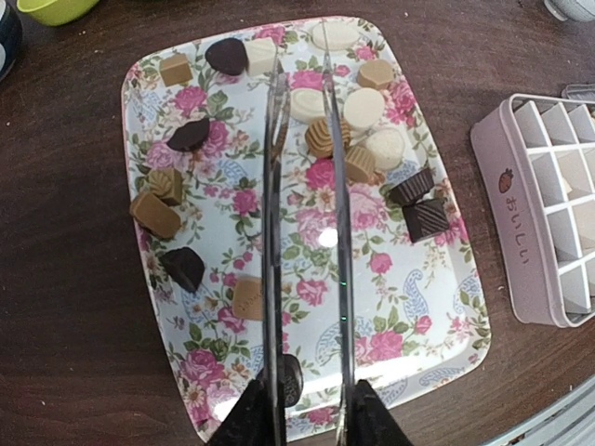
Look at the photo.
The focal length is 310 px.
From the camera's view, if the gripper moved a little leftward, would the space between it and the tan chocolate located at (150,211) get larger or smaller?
smaller
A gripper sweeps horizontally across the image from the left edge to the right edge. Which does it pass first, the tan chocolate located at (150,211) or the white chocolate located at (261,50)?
the tan chocolate
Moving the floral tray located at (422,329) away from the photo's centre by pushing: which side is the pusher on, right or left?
left
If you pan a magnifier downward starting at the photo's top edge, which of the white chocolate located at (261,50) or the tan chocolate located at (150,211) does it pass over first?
the white chocolate
